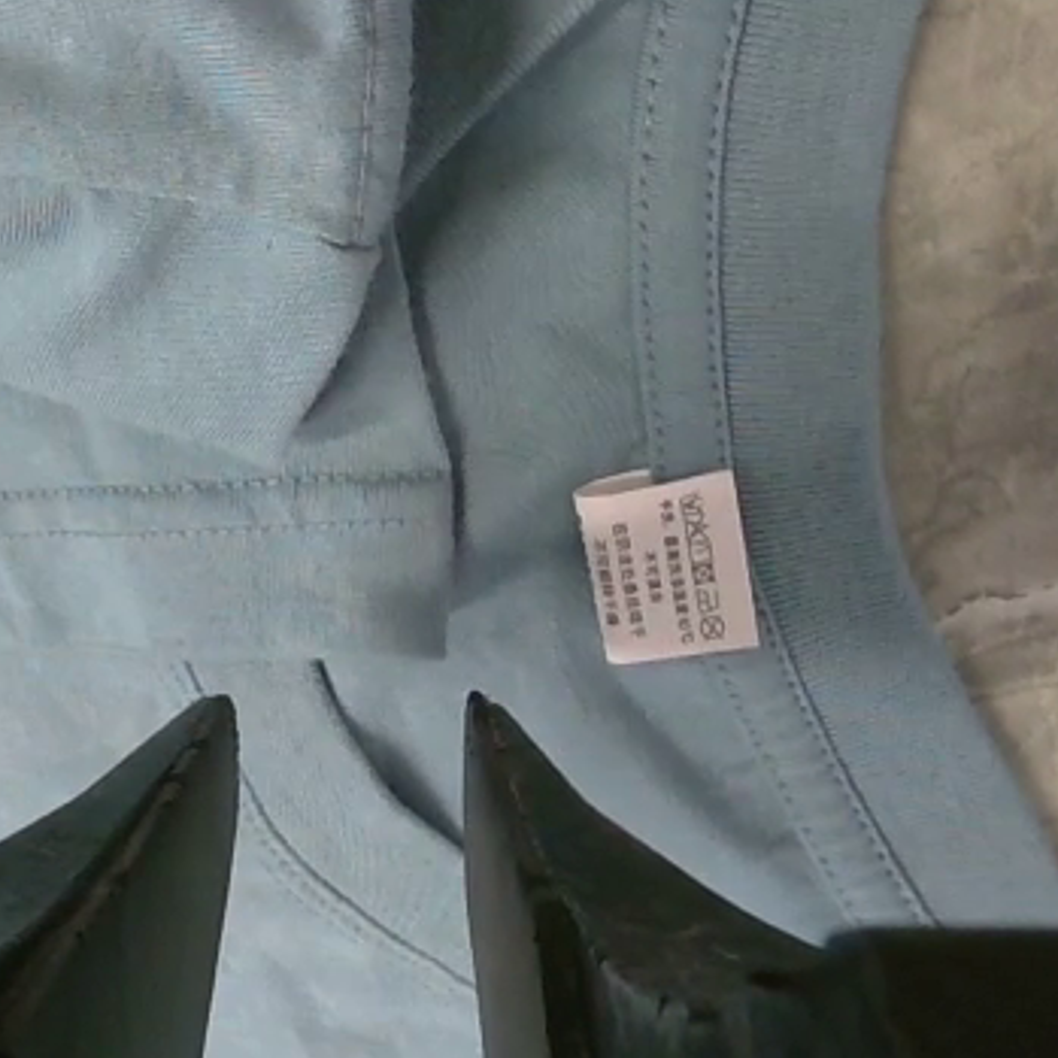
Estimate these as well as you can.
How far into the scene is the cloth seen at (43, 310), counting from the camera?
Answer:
15 cm.
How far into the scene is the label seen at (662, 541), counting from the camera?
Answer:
16 cm.
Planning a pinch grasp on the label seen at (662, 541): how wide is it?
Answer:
2 cm.
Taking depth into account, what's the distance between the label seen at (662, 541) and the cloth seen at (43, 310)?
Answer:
8 cm.
